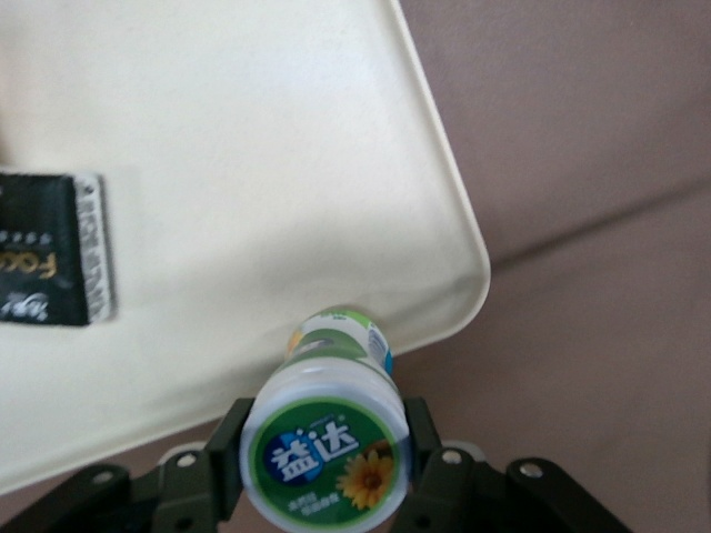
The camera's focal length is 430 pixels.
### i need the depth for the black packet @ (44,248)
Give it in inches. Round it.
8in

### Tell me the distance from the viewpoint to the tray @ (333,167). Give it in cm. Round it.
21cm

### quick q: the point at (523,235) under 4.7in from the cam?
no

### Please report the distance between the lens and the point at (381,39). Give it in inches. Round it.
8in

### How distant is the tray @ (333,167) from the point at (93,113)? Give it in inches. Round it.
5in

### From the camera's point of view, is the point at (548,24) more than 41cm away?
no

